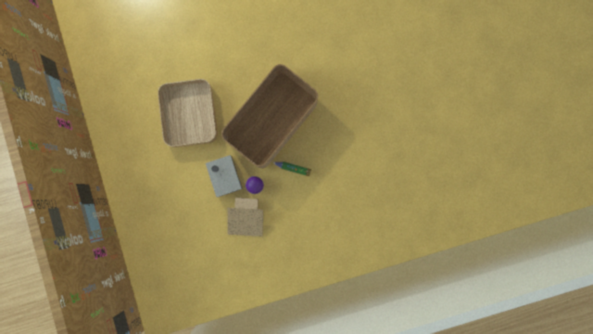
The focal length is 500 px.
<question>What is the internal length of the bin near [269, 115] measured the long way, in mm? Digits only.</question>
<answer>214</answer>
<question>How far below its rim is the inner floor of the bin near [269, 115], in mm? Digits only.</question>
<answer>80</answer>
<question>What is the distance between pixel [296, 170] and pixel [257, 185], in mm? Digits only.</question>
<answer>100</answer>
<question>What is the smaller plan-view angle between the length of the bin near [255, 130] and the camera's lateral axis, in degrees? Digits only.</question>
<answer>51</answer>
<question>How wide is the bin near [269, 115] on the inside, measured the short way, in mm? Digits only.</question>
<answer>119</answer>
